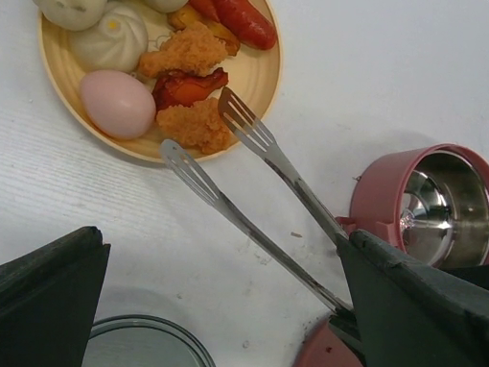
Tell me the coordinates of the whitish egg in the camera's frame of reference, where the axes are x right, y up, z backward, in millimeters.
(-88, 65, -300)
